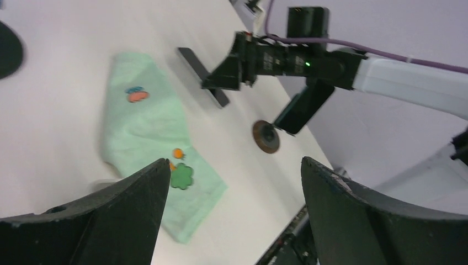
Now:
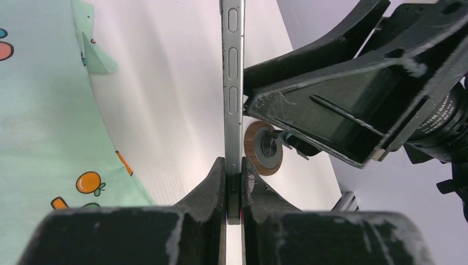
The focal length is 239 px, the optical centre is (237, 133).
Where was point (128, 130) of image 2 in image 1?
[189, 129]
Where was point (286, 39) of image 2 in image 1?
hidden
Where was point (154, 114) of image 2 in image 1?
[199, 121]
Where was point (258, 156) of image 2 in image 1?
[263, 141]
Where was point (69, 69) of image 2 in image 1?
[171, 97]
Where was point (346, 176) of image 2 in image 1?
[335, 157]
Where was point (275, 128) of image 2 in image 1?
[270, 124]
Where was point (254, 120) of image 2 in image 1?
[256, 120]
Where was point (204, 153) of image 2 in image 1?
[230, 141]
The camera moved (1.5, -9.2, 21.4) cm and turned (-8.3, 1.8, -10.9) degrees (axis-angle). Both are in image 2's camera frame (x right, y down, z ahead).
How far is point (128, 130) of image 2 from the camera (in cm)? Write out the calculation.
Same point in image 1: (189, 129)
Lens distortion: small
With the camera's turn undone = (189, 129) rotated by (8.3, -1.8, 10.9) degrees = (185, 84)
Parallax in x = 185 - 128 = 57 px
Pixels from centre = 185 - 237 = -52 px
Depth = (focal length × move right - pixels from centre × move ahead) / parallax = (239 × 1.5 - (-52) × 21.4) / 57 = (358.5 - (-1112.8)) / 57 = 1471.3 / 57 = 25.8 cm
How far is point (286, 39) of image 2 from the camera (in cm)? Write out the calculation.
Same point in image 1: hidden, so can't triangulate
Depth by eye ≈ 54.5 cm
